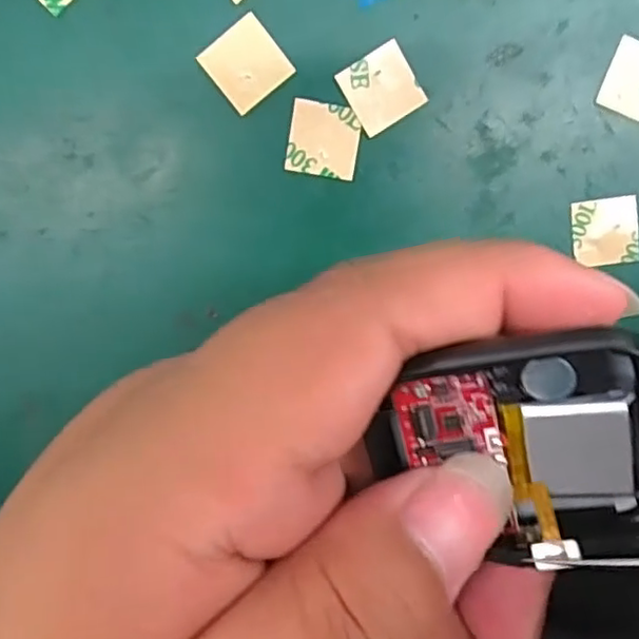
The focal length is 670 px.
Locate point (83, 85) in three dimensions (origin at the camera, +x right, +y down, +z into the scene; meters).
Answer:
(-0.050, -0.050, 0.142)

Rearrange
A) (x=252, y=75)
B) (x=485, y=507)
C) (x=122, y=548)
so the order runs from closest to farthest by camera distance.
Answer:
(x=122, y=548), (x=485, y=507), (x=252, y=75)

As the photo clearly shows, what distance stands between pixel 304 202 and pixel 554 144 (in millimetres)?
58

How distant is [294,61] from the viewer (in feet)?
0.467

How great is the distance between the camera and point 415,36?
0.471 feet

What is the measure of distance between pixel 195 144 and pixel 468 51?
0.063 m

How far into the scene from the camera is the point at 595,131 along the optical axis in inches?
5.91

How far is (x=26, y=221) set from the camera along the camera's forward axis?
0.478ft

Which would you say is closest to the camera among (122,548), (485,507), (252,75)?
(122,548)

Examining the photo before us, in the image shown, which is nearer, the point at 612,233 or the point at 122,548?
the point at 122,548

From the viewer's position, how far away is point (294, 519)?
89mm

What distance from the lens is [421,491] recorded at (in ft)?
0.329

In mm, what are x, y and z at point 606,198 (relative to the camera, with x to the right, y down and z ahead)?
(66, -28, 153)

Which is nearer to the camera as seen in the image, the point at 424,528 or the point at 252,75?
the point at 424,528

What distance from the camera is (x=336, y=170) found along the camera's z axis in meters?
0.147

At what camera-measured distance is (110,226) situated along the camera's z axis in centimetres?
14.8

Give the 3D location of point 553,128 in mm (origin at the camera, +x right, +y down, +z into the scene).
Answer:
(52, -43, 149)

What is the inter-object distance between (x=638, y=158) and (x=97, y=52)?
0.399 ft

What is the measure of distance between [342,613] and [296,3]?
118 mm

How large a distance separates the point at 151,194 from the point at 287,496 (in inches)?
3.33

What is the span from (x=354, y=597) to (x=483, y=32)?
118mm

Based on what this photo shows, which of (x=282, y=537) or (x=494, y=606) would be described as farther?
(x=494, y=606)

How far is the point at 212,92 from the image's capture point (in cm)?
14.3
